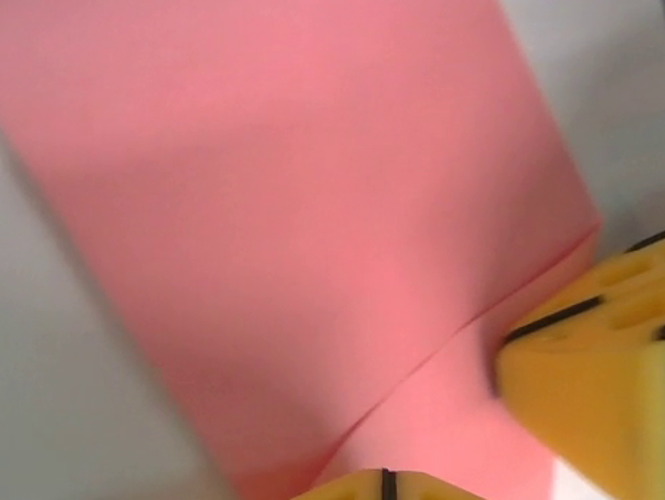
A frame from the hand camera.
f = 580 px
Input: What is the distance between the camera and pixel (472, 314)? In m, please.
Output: Around 0.118 m
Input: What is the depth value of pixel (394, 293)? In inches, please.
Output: Around 4.4 in
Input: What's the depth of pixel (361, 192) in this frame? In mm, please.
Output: Around 110 mm
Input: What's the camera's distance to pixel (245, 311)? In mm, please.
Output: Around 100 mm
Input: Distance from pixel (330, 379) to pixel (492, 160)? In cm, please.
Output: Around 5.8 cm
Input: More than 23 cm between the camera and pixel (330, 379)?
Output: No
